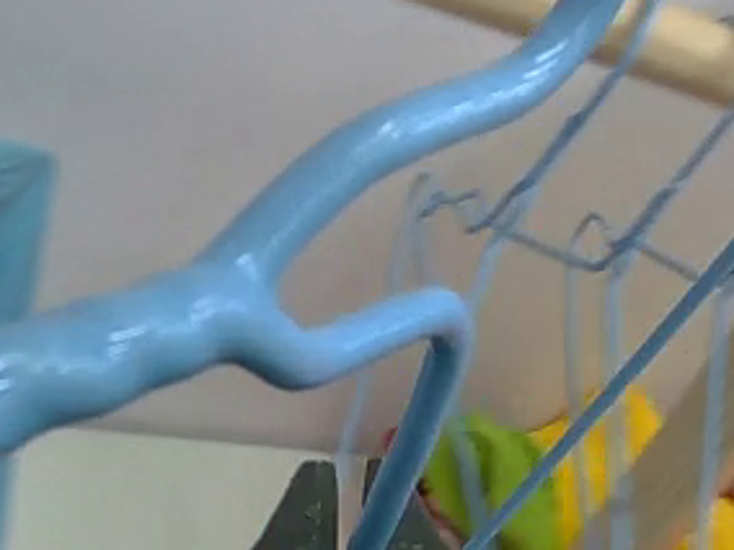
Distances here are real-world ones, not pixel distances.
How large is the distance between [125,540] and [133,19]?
1.311 feet

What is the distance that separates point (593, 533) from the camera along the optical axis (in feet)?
1.876

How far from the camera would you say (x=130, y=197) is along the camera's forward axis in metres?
0.764

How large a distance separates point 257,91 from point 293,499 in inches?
25.28

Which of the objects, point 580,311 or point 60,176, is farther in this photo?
point 580,311

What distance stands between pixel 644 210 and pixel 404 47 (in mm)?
285

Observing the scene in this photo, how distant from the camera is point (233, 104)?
29.21 inches

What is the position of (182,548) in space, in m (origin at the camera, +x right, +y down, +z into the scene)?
(-0.151, 0.223, 0.807)

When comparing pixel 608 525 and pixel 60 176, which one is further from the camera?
pixel 60 176

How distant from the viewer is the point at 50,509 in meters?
0.787

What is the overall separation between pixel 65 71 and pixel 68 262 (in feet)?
0.525

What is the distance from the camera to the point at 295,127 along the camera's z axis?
0.767 metres

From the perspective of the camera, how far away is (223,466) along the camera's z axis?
0.902 meters

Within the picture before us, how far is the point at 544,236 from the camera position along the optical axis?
0.902 m

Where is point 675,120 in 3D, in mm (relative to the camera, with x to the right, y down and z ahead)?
(261, -131, 862)

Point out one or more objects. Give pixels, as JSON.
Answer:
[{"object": "blue wire hanger", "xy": [47, 380]}]

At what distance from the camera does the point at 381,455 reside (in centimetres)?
100.8

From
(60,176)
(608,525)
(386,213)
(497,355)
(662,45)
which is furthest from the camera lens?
(497,355)
